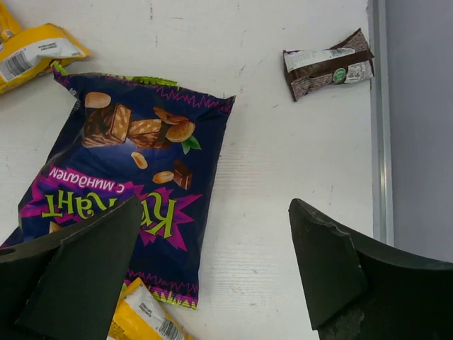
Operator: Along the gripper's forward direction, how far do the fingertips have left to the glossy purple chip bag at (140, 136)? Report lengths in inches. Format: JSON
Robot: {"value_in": 4.0}
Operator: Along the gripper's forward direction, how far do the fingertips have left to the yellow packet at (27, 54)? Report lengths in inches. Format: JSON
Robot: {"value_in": 7.0}
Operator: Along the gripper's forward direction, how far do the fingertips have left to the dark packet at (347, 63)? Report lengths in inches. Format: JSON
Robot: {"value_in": 8.7}
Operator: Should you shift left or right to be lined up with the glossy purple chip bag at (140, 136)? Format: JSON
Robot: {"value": "left"}
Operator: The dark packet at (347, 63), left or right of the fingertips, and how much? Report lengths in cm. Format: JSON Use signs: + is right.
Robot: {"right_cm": 14.5}
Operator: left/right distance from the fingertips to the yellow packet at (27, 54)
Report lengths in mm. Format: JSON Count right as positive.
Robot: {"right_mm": -190}
